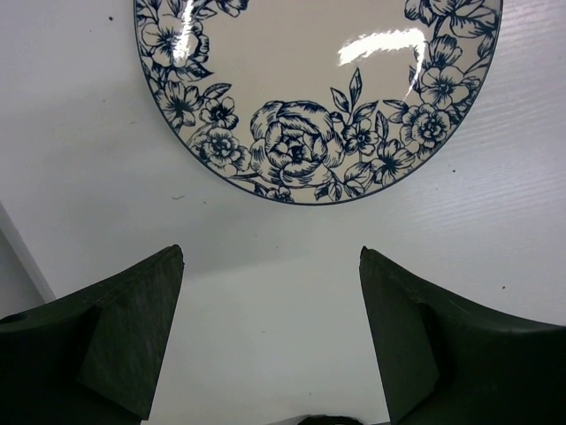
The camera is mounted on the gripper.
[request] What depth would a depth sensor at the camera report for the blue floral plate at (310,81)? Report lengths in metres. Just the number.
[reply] 0.232
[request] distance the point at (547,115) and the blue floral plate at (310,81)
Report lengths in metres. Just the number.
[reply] 0.170
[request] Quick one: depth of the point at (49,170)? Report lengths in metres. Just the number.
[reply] 0.259
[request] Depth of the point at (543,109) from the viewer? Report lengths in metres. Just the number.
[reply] 0.241
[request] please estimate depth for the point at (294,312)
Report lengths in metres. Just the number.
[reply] 0.306
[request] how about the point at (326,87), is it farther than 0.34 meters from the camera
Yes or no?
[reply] No
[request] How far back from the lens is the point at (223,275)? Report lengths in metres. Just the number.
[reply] 0.292
